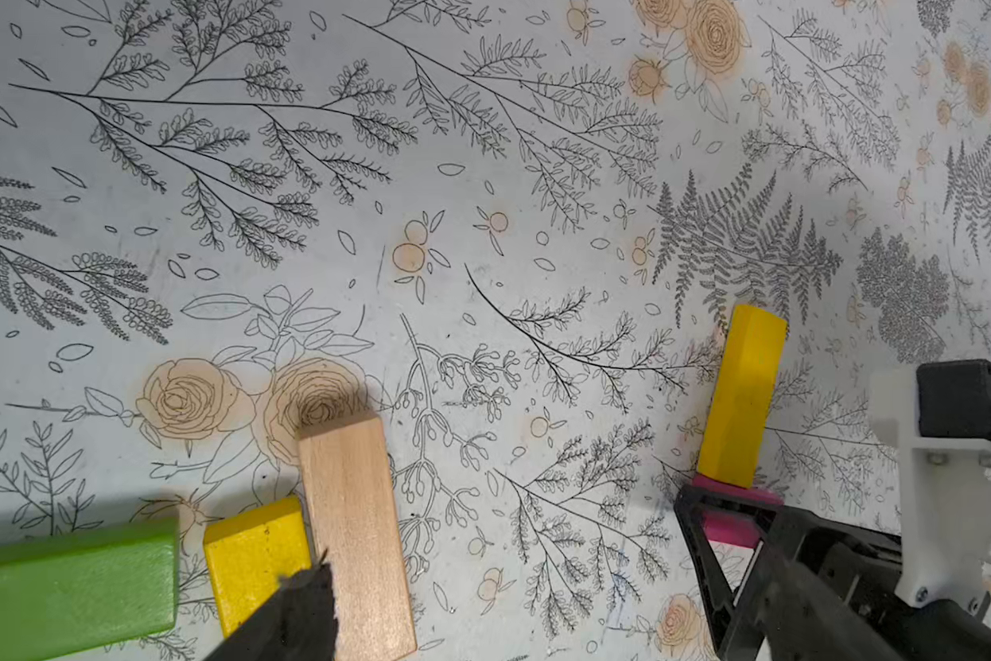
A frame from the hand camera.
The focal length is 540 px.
**left/right distance from the fingertips to the yellow block at pixel (755,343)
Tell me briefly.**
Should be 12.0 cm to the right.

**left/right distance from the fingertips to the wood block at pixel (341,449)
Tell me briefly.**
Should be 7.1 cm to the left.

**left/right distance from the fingertips to the green block at pixel (1,608)
Tell me briefly.**
Should be 15.4 cm to the left.

